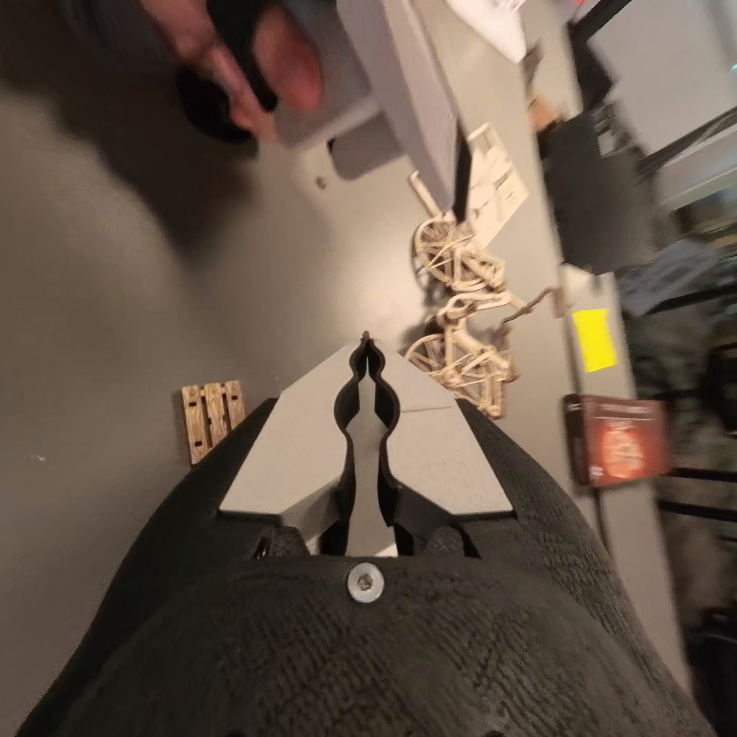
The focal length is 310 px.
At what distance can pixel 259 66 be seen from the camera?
10.9cm

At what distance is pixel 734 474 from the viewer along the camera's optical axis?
169.2cm

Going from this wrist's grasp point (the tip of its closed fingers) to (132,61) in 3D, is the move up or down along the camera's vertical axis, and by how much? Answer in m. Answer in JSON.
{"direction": "up", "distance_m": 0.134}

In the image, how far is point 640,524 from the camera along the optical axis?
39.2 centimetres

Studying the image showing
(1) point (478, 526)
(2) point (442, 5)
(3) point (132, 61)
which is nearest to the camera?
(1) point (478, 526)

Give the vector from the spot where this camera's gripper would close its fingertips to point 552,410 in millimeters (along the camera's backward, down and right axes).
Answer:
(-169, 57, 192)

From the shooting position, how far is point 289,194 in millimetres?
192

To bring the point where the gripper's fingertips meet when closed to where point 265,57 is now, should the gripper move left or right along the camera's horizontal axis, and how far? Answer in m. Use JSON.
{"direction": "left", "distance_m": 0.035}

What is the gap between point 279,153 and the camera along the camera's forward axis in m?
0.193

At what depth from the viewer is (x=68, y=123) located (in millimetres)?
137

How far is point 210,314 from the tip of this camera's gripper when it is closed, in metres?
0.080

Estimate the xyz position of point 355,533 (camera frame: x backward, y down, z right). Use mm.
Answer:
(-179, 96, -7)

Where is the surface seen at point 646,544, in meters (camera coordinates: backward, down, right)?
(-0.393, 0.223, 0.354)

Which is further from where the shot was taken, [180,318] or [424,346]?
[424,346]

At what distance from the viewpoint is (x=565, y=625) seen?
4.5 cm

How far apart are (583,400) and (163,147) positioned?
1.282 ft

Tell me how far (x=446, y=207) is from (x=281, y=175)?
13.4 cm

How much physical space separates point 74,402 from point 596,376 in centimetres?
48.9

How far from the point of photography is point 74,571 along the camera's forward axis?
0.115 m

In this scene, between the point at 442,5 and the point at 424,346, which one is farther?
the point at 442,5

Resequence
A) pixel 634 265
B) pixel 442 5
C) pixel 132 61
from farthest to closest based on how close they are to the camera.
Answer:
pixel 634 265
pixel 442 5
pixel 132 61

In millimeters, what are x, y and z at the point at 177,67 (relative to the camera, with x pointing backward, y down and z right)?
(-149, -145, -92)

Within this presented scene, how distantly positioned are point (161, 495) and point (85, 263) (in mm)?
104

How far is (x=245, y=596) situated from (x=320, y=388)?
6.0 centimetres

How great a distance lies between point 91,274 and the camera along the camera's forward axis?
0.132 m

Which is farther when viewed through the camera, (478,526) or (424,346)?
(424,346)

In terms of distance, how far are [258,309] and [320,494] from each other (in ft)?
0.419
